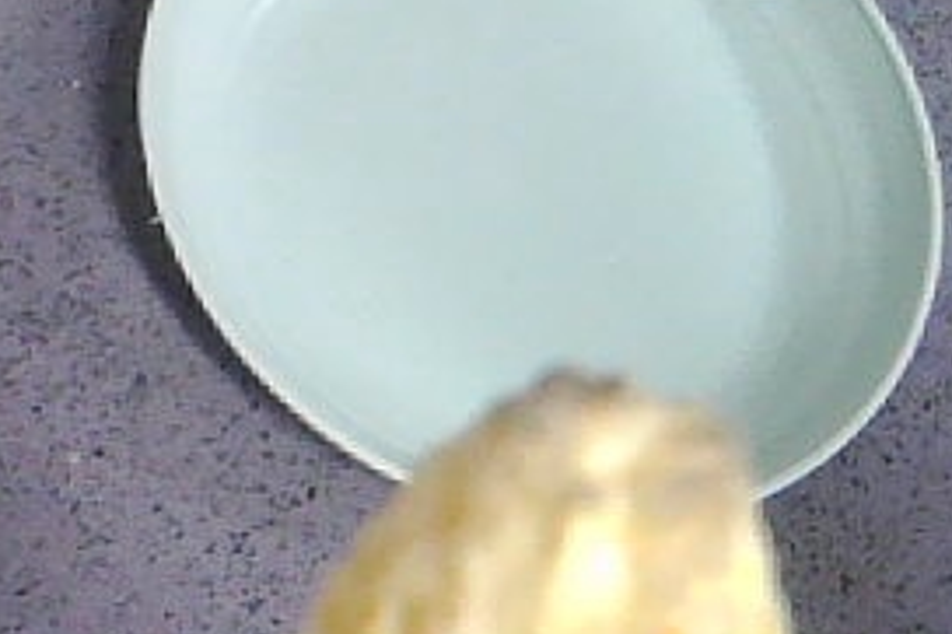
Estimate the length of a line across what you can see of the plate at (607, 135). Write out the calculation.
Physical size ≈ 19.7 cm
Edge pixels: (142, 118), (933, 147)
Size in the image = √((933 - 142)² + (147 - 118)²) = 792 px
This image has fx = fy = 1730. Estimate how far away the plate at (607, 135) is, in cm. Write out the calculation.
Distance = focal length · physical size / size in the image = 1730 · 19.7 / 792 = 43.0 cm
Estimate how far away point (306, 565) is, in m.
0.39
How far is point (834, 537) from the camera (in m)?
0.42
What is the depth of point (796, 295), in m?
0.43
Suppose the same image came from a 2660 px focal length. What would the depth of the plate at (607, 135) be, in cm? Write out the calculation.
Distance = focal length · physical size / size in the image = 2660 · 19.7 / 792 = 66.2 cm
